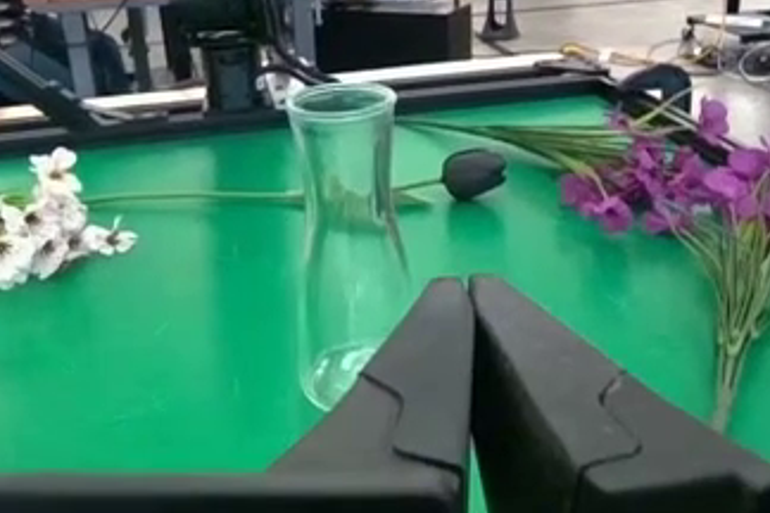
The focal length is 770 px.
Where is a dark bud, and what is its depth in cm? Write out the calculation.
Location: (471, 167)
Opposite edges: (443, 175), (505, 175)
Span in pixels = 505 - 443 = 62 px
True span: about 4.4 cm
Distance = focal length * true span / span in pixels = 770 * 4.4 / 62 = 54.6 cm
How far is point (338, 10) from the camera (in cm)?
269.1
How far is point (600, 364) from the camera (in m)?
0.076
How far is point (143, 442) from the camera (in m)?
0.338
